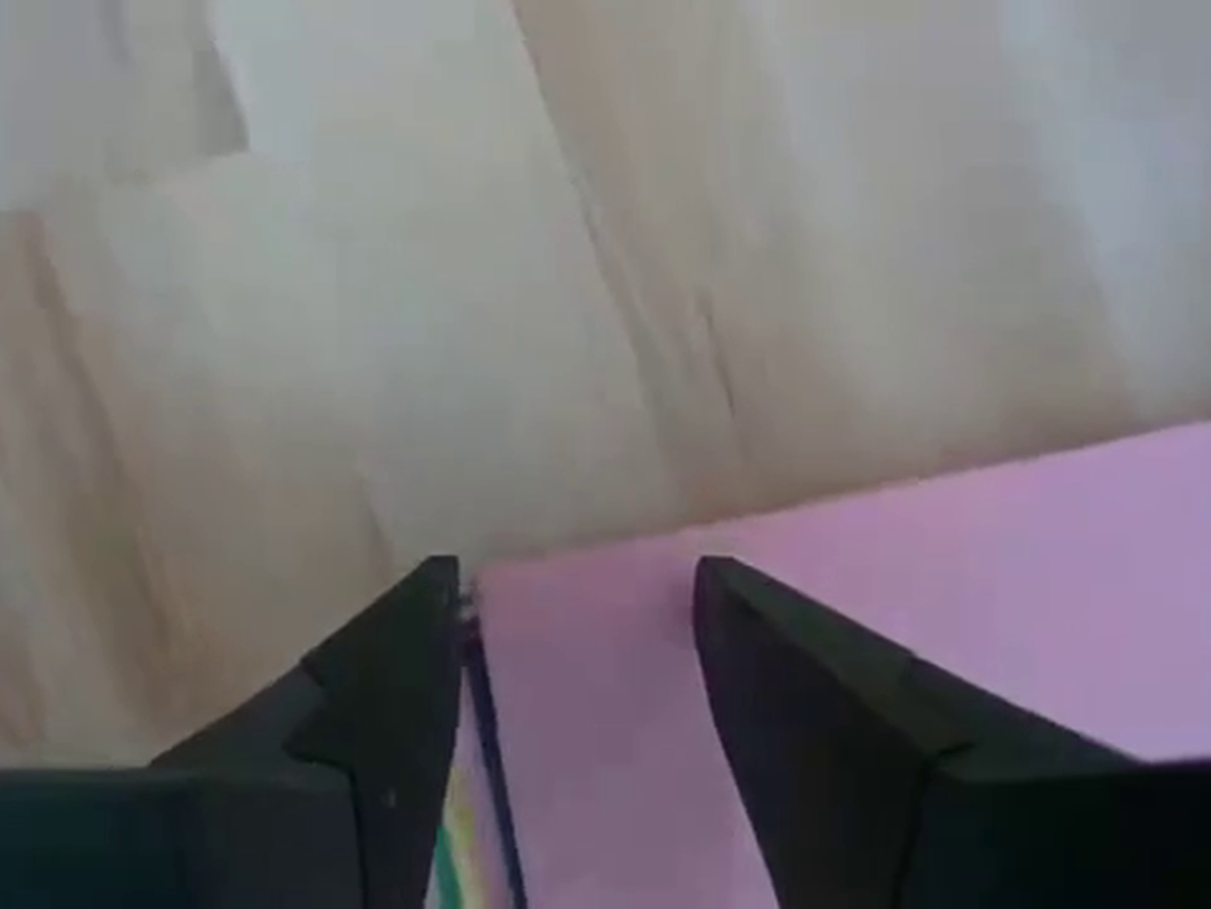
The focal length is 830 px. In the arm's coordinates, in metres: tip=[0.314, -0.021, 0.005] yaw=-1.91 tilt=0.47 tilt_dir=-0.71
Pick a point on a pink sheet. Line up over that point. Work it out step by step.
Pink sheet: at (1096, 576)
Spot straight below the gripper: (560, 593)
Offset right in the image ≈ 0.088 m
Offset up in the image ≈ 0.001 m
Image right, in the arm's axes = (cos(yaw), sin(yaw)) = (cos(-1.91), sin(-1.91)) = (-0.333, -0.943)
Image up, in the arm's axes = (-sin(yaw), cos(yaw)) = (0.943, -0.333)
Move = offset right · image right + offset up · image up = 0.088 · (-0.333, -0.943) + 0.001 · (0.943, -0.333) = (-0.028, -0.083) m
New position = tip + move = (0.314, -0.021) + (-0.028, -0.083) = (0.286, -0.104) m
Length of the move = √((-0.028)² + (-0.083)²) = 0.088 m
Already lined up (within 0.02 m)? 0.088 ≥ 0.02, so no
